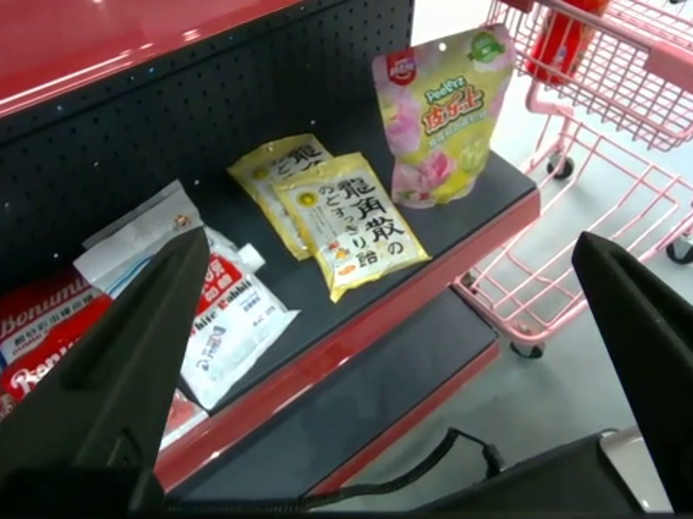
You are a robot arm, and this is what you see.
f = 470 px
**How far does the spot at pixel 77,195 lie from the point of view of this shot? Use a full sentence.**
Along the camera's viewing axis, the spot at pixel 77,195 is 54.3 cm out.

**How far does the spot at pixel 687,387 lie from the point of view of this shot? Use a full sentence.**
Along the camera's viewing axis, the spot at pixel 687,387 is 8.2 cm out.

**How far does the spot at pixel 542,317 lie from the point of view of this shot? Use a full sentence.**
Along the camera's viewing axis, the spot at pixel 542,317 is 102.6 cm out.

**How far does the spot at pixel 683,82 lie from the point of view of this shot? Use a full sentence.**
Along the camera's viewing axis, the spot at pixel 683,82 is 46.6 cm out.

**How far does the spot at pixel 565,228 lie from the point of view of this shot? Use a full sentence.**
Along the camera's viewing axis, the spot at pixel 565,228 is 118.1 cm out.

